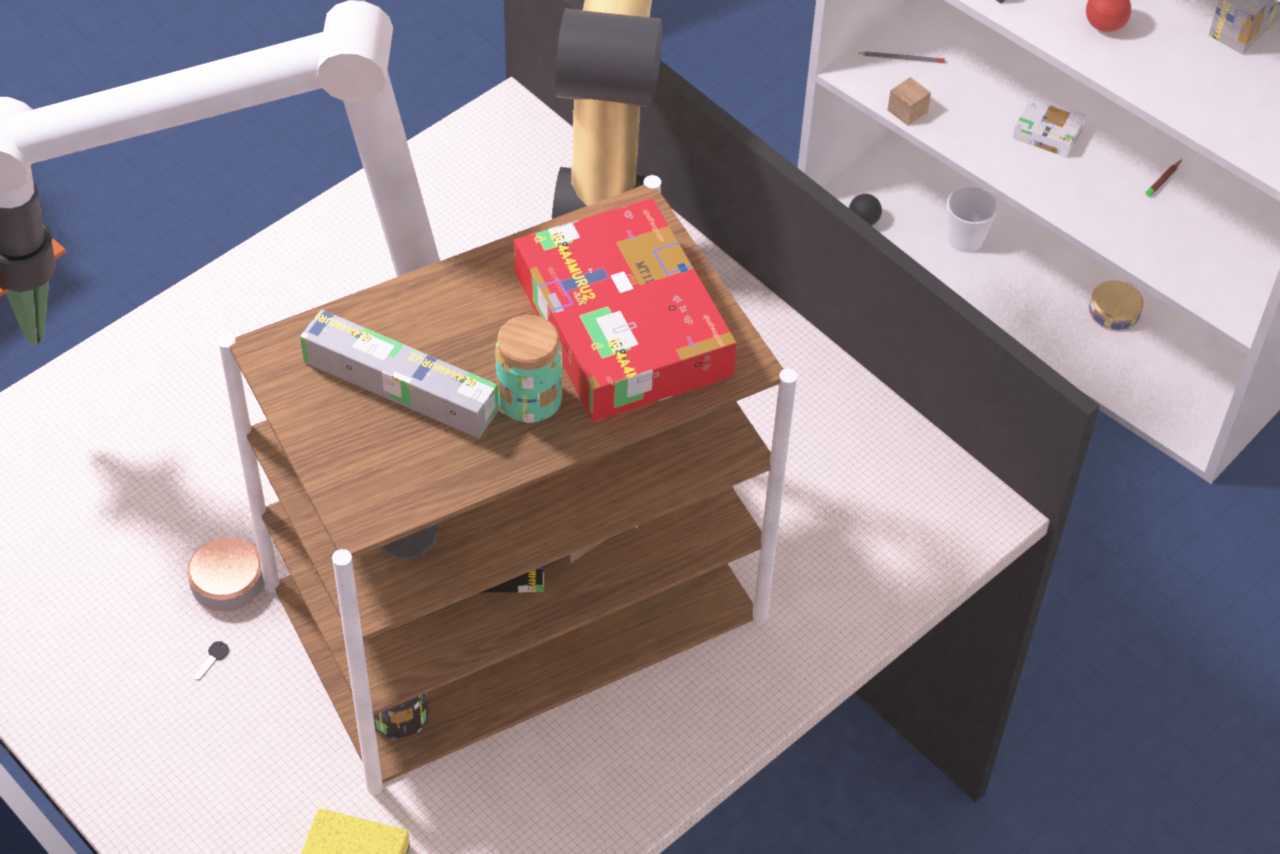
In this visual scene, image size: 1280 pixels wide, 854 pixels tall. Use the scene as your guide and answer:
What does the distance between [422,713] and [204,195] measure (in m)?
1.677

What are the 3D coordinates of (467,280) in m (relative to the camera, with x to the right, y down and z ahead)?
(-0.176, -0.150, 2.415)

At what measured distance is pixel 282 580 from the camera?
2720 mm

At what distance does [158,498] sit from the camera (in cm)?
279.4

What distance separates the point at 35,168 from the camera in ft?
13.273

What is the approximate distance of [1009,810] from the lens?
3354 mm

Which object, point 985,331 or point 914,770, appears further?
point 914,770

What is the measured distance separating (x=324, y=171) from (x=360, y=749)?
1.683 metres

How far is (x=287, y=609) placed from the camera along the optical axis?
2.696 meters

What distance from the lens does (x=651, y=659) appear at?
2668mm

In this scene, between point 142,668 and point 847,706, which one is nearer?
point 142,668

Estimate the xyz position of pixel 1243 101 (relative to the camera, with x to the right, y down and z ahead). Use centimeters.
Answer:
(84.7, -45.7, 331.5)

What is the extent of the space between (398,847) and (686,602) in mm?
450

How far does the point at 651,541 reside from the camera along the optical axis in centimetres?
258.5

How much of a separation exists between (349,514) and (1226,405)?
1963 millimetres

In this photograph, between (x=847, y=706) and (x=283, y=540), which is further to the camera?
(x=847, y=706)

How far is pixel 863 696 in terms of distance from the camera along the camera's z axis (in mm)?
3448

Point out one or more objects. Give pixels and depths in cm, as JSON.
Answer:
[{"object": "jar", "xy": [529, 368], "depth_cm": 223.7}, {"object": "box", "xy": [400, 373], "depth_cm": 228.8}]
